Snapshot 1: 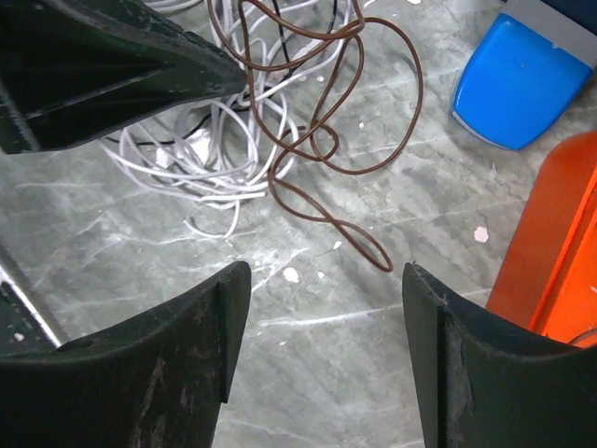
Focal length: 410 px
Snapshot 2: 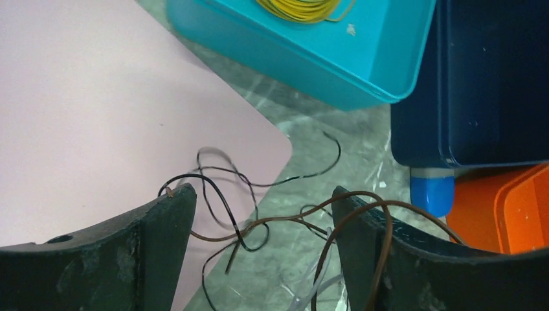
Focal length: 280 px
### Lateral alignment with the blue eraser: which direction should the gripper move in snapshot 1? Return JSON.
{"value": "right"}

